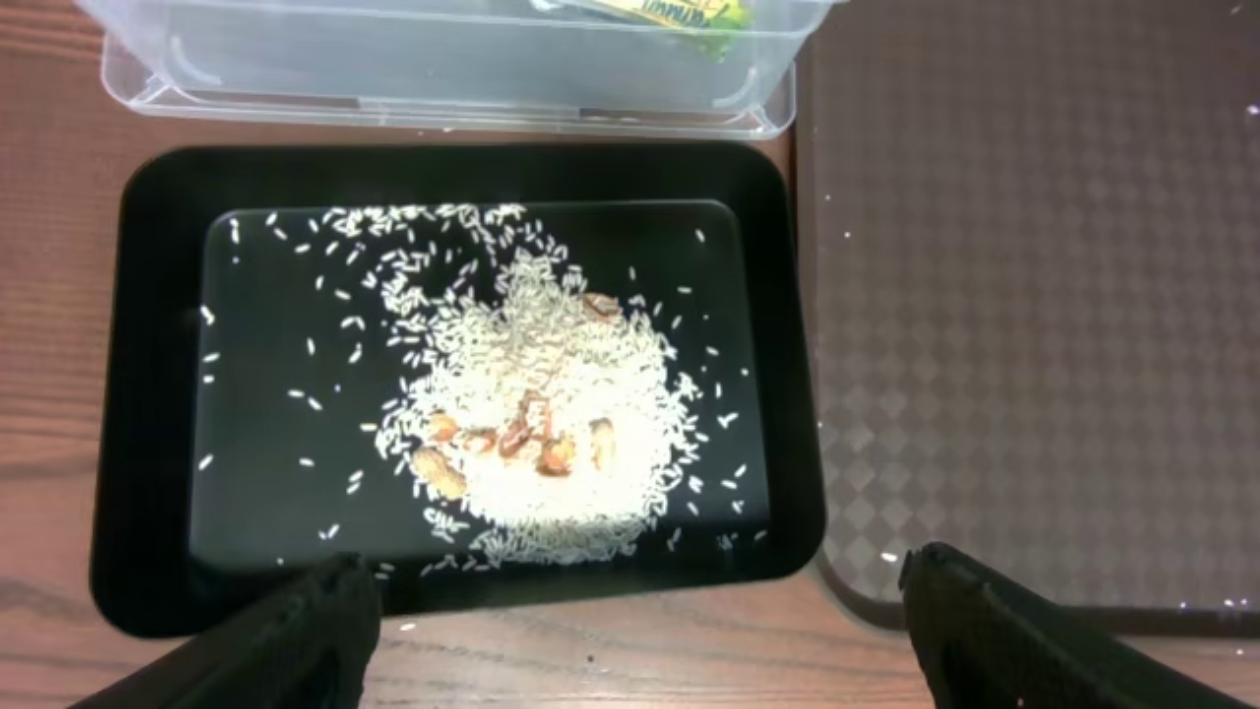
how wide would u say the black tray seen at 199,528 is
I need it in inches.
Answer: 7.7 in.
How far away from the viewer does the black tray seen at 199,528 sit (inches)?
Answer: 10.4 in.
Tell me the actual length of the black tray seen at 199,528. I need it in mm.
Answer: 282 mm.
